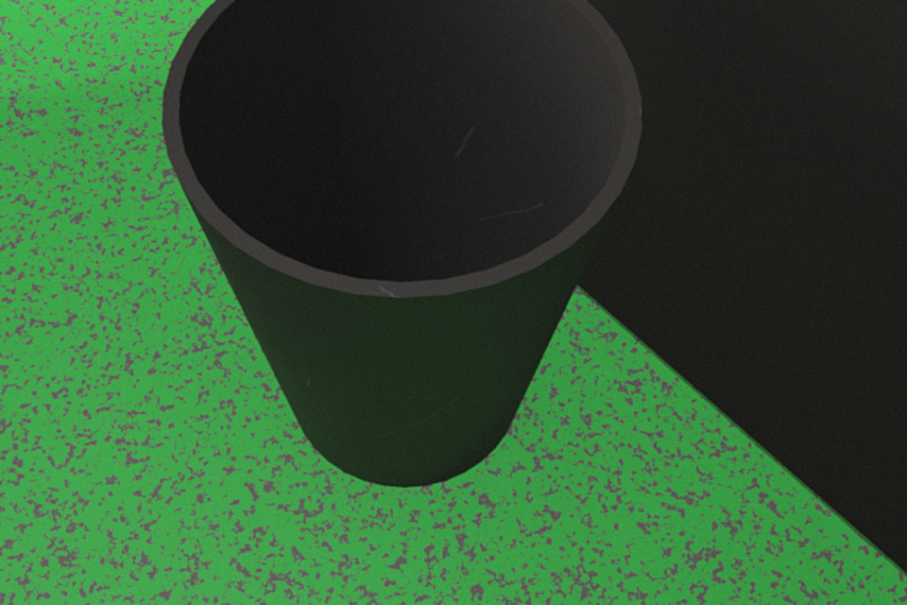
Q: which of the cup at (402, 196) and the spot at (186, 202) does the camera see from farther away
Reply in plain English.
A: The spot at (186, 202).
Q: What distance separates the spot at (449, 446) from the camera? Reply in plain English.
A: Its depth is about 25.8 cm.
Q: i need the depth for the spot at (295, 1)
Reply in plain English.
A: About 22.8 cm from the camera.
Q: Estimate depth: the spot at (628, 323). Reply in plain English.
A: About 52.6 cm.
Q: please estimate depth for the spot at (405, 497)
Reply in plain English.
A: Maybe 28.1 cm.
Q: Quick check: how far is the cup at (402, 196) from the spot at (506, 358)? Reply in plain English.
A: It comes to 7.5 cm.
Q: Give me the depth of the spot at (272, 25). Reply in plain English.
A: About 22.7 cm.
